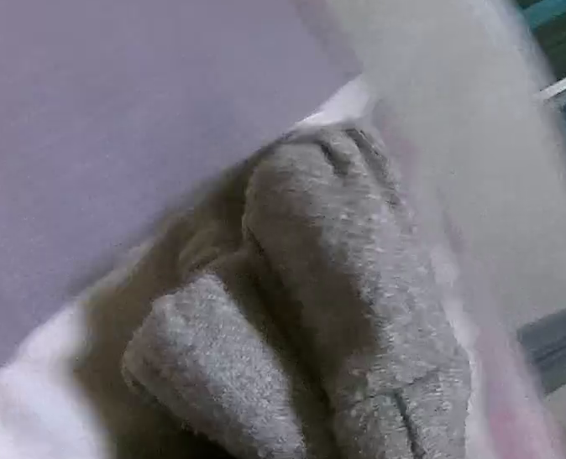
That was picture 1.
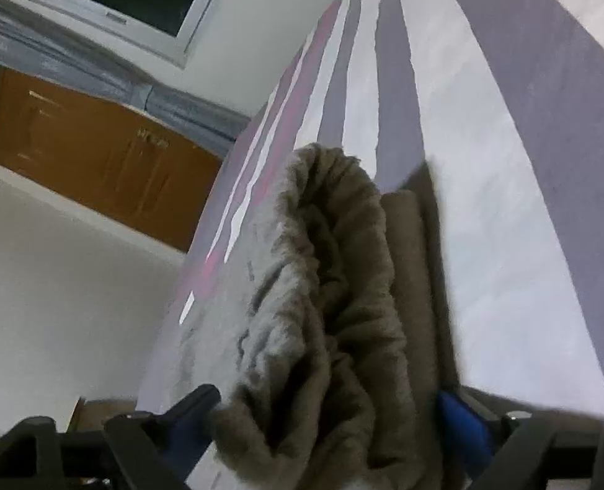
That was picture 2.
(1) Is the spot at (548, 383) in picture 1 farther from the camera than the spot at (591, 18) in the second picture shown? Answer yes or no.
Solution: yes
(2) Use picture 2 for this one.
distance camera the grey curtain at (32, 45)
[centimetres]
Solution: 174.4
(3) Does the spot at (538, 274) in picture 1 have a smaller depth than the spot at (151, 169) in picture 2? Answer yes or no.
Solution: yes
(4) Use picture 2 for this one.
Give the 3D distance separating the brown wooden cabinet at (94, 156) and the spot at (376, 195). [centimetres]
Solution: 251.2
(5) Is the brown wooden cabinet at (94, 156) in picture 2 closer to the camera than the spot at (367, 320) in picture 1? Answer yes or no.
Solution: no
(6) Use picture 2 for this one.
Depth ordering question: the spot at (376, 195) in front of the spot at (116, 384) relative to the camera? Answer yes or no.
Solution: yes
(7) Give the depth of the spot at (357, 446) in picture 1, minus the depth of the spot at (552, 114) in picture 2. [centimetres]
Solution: -5.0
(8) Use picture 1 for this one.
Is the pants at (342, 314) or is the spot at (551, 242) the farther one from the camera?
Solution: spot at (551, 242)
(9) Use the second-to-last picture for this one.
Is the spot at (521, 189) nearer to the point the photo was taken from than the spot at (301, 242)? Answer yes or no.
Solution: no
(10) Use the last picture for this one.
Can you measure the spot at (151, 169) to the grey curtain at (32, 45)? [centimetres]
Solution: 96.2
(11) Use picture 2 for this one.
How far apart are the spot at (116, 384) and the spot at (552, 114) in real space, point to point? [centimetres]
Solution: 243.3
